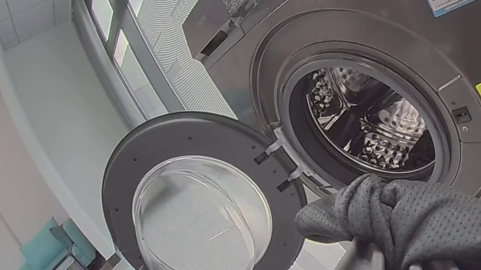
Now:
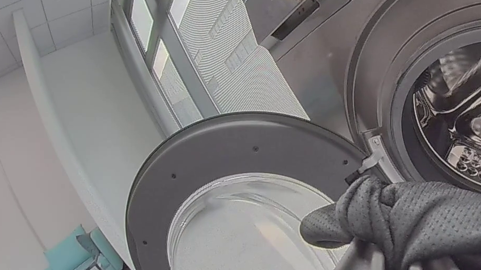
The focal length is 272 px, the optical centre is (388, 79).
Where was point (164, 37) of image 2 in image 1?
[124, 27]
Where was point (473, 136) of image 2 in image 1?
[381, 125]
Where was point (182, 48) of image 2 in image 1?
[141, 37]
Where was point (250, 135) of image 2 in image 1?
[186, 129]
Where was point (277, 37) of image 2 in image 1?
[205, 54]
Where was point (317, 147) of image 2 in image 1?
[233, 136]
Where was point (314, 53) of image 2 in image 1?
[230, 67]
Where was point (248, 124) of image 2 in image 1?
[184, 121]
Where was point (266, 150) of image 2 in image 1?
[197, 139]
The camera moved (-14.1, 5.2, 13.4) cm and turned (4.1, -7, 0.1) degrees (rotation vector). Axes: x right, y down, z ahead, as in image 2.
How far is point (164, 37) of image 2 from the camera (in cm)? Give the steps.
In image 1: (124, 27)
Lens distortion: too large to triangulate
Depth by eye ≈ 221.2 cm
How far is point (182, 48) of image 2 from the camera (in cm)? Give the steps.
In image 1: (141, 37)
Lens distortion: too large to triangulate
Depth by eye ≈ 227.4 cm
